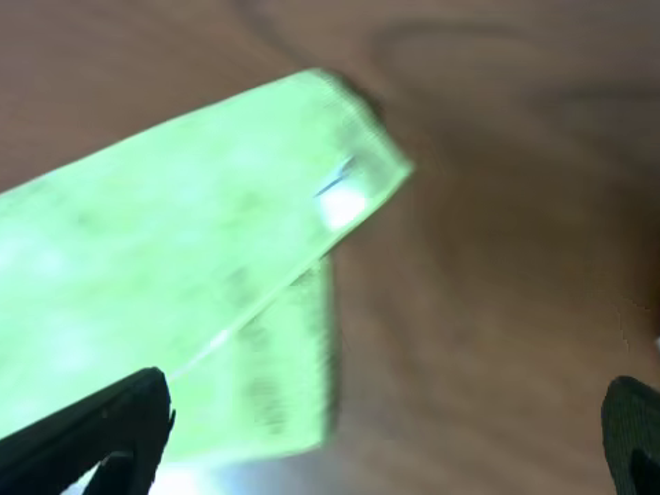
How far ahead of the fingertips is the cloth near [143, 261], measured along the gripper's pointing direction?
Options: 0.313 metres | 0.649 metres | 0.073 metres | 0.151 metres
0.151 metres
If you want to line up with the cloth near [143, 261], is it a left or a right move?
Options: right | left
left
